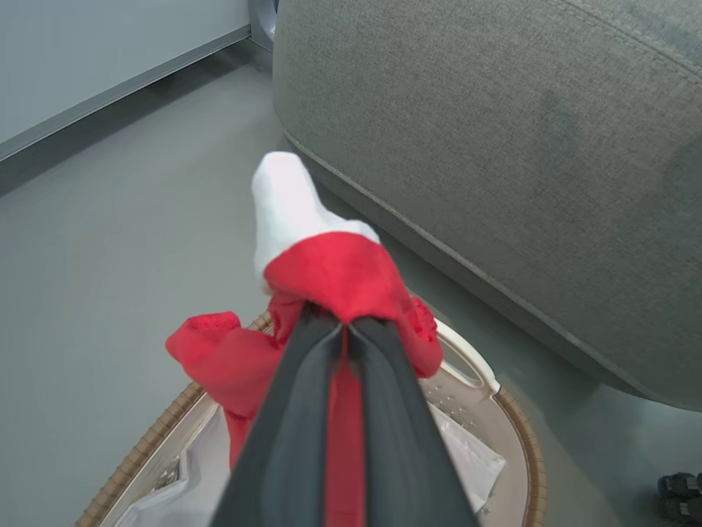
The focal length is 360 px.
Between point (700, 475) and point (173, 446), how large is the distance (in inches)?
17.84

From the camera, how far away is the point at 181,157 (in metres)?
0.506

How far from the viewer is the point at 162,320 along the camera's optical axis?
1.288ft

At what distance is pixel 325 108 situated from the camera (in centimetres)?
33.5

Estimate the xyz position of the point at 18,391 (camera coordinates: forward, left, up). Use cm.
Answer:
(33.3, 33.6, -13.0)

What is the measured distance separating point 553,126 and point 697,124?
76 millimetres

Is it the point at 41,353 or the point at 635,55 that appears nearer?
the point at 635,55

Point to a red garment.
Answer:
[333,275]

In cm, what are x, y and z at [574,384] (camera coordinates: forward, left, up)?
(44.1, -27.1, -14.7)

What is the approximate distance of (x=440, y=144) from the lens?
28.5 cm

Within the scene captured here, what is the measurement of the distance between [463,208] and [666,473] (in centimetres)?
40.5

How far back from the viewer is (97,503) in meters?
0.195

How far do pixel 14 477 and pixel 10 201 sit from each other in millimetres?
334

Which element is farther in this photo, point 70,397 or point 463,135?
point 70,397

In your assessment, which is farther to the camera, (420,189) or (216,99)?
(216,99)

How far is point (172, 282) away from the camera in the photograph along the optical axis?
415 mm

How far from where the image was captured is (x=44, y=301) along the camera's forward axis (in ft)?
1.239

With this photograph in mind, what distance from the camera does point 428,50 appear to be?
0.816 ft
